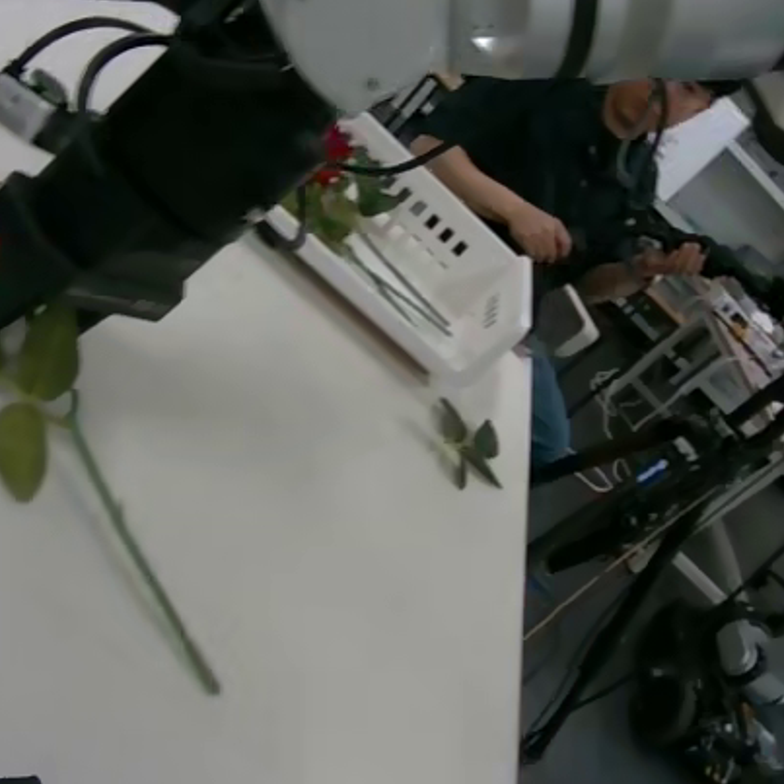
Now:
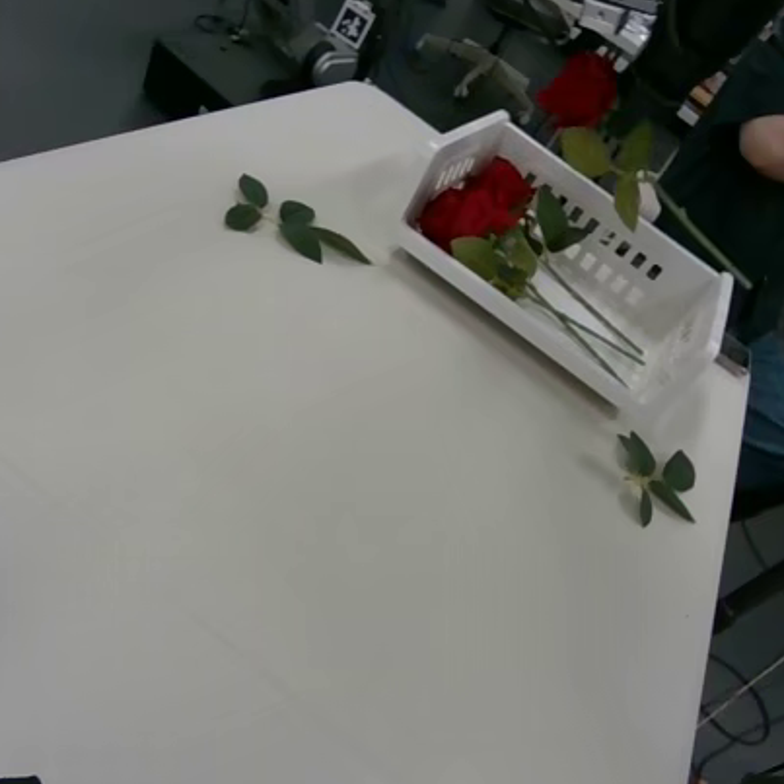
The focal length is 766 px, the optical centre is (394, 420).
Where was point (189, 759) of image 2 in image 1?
[9, 749]
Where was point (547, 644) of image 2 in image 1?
[388, 604]
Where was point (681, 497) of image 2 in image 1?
[490, 464]
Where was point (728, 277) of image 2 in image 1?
[527, 260]
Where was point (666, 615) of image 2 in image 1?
[487, 575]
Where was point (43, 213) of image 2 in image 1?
out of view
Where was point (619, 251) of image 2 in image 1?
[428, 224]
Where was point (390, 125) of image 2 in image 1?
hidden
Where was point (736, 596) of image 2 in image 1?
hidden
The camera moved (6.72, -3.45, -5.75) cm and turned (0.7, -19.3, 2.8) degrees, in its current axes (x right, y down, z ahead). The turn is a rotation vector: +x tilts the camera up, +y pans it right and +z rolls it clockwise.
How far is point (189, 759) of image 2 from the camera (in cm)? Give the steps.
In image 1: (9, 749)
Lens distortion: small
Corrected for the turn = (9, 749) rotated by (-0.7, 19.3, -2.8) degrees = (308, 739)
Shift in x = 308 - 189 = 119 px
Pixels from centre = 308 - 394 = -86 px
Depth = (focal length * move right - pixels from centre * move ahead) / shift = (766 * 6.72 - (-86) * (-5.75)) / 119 = (5147.52 - 494.5) / 119 = 4653.02 / 119 = 39.1 cm
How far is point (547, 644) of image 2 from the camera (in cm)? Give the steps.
In image 1: (388, 604)
Lens distortion: small
Corrected for the turn = (388, 604) rotated by (-0.7, 19.3, -2.8) degrees = (666, 619)
Shift in x = 666 - 547 = 119 px
Pixels from centre = 666 - 394 = 272 px
Depth = (focal length * move right - pixels from centre * move ahead) / shift = (766 * 6.72 - 272 * (-5.75)) / 119 = (5147.52 - (-1564)) / 119 = 6711.52 / 119 = 56.4 cm
